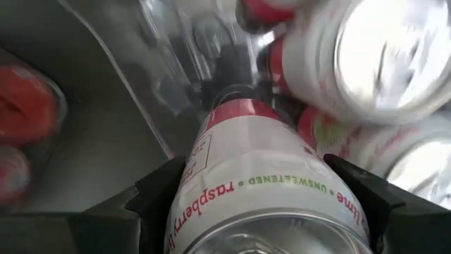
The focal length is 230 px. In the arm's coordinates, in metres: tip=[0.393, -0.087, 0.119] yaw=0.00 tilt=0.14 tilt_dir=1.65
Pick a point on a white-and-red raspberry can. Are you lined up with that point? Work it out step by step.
White-and-red raspberry can: at (268, 190)
Spot straight below the gripper: (250, 166)
Gap right in the image ≈ 0.001 m
Gap up in the image ≈ 0.013 m (measured parallel to the ground, though from here the point appears below the landing spot)
Image right, in the arm's axes = (cos(yaw), sin(yaw)) = (cos(0.00), sin(0.00)) = (1.000, 0.000)
Image up, in the arm's axes = (-sin(yaw), cos(yaw)) = (0.000, 1.000)
Move = gap right · image right + gap up · image up = 0.001 · (1.000, 0.000) + 0.013 · (0.000, 1.000) = (0.001, 0.013) m
New position = tip + move = (0.393, -0.087) + (0.001, 0.013) = (0.394, -0.074) m
Distance to move = √(0.001² + 0.013²) = 0.013 m
Lined up (within 0.02 m)? 0.013 < 0.02, so yes
